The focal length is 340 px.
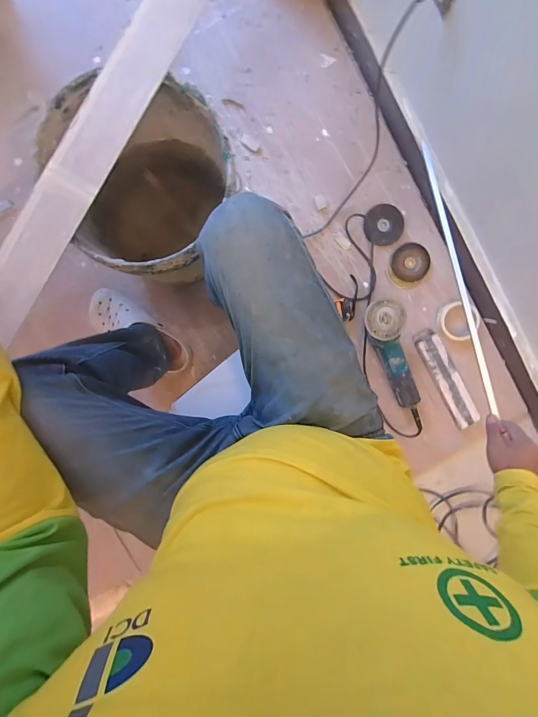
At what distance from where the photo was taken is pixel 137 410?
1.522ft

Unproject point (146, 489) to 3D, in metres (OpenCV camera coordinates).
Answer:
(-0.157, 0.167, 0.436)

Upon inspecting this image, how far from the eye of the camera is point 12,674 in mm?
211

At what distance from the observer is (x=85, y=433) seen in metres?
0.417

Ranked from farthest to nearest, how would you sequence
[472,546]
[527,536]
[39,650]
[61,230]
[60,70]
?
[472,546], [60,70], [61,230], [527,536], [39,650]

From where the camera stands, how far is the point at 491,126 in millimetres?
802

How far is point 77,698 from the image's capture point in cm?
17.9

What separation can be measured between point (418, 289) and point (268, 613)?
83.0 cm

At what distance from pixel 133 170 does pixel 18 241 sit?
330 millimetres

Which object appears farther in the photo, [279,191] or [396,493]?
[279,191]

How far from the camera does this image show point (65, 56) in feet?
2.596

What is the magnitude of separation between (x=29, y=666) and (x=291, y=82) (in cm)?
110.4

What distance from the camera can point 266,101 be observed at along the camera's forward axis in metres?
0.849

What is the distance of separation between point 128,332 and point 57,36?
2.382ft

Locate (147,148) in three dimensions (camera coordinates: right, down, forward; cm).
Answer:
(-25.9, -44.7, 72.6)

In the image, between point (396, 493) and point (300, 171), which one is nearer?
point (396, 493)

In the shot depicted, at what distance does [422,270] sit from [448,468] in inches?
20.51

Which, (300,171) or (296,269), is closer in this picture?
(296,269)

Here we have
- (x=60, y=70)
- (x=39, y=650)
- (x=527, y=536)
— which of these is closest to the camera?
(x=39, y=650)

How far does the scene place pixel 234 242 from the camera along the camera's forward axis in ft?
1.249

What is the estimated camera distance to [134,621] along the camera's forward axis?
0.212m

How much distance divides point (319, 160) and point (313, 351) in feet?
2.178

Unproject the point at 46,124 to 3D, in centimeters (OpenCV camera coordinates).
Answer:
(-34.6, -36.5, 53.2)
